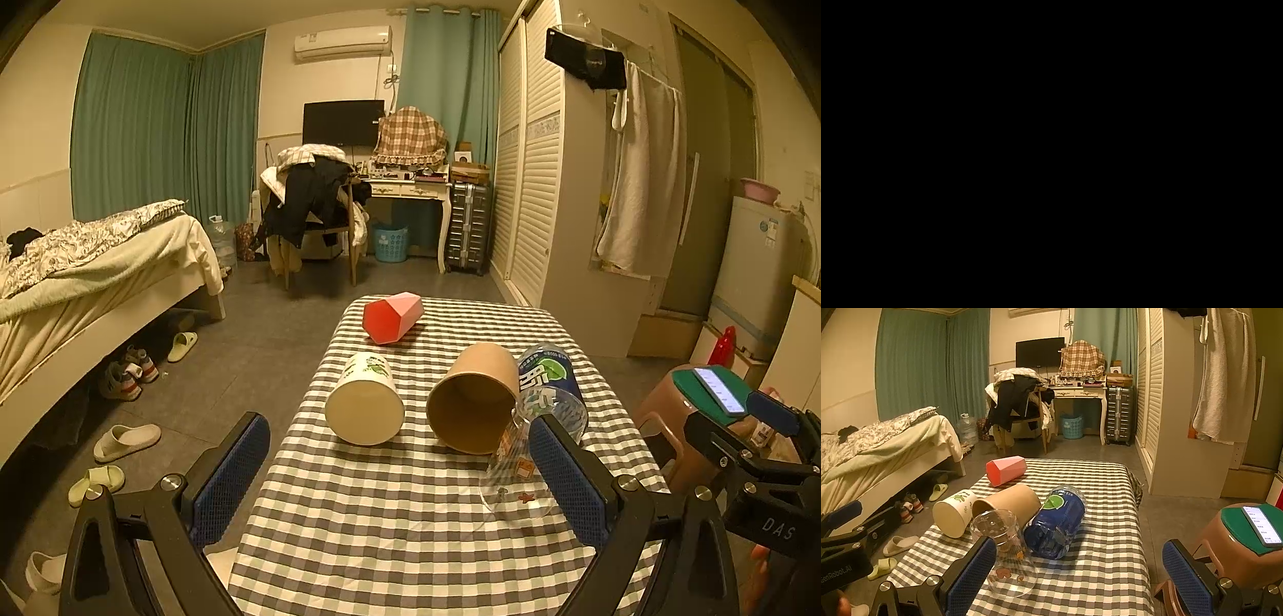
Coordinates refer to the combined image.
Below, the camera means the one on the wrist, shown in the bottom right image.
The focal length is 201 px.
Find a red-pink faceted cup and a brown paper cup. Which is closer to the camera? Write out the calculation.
Red-pink faceted cup: pixel (1005, 469), depth ≈ 45.0 cm
Brown paper cup: pixel (1009, 501), depth ≈ 27.5 cm
Comparison: 27.5 < 45.0
Closer: brown paper cup
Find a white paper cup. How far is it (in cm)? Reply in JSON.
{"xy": [955, 513], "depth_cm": 27.9}
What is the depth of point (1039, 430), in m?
2.494
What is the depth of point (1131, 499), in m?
0.415
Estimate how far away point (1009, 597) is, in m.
0.208
